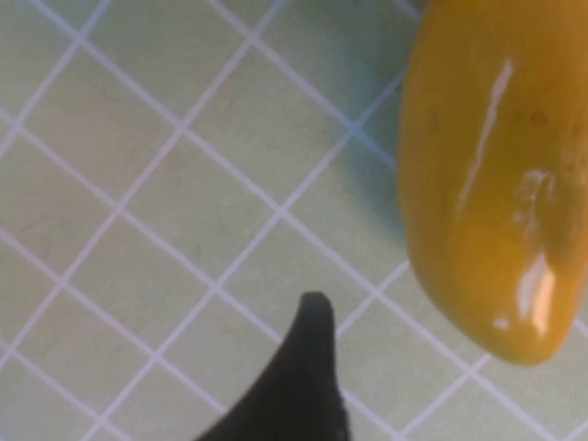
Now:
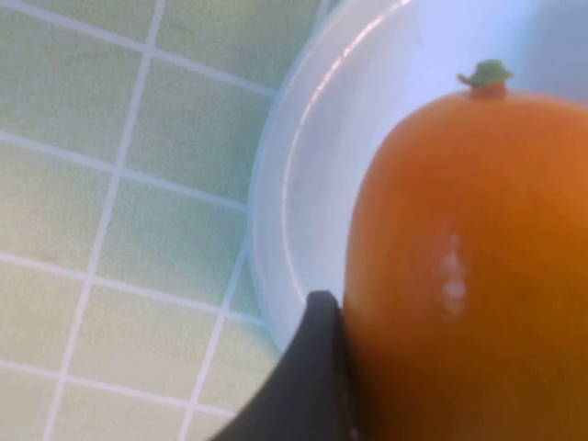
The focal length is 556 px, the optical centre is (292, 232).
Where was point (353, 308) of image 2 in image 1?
moved
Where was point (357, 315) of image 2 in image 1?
moved
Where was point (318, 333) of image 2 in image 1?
on the gripper
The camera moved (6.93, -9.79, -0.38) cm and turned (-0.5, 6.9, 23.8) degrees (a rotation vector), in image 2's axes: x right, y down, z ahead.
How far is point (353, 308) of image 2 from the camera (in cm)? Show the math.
In image 1: it moved, so can't triangulate
Depth by eye ≈ 10.1 cm
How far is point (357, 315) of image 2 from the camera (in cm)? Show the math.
In image 1: it moved, so can't triangulate
Depth by eye ≈ 9.9 cm
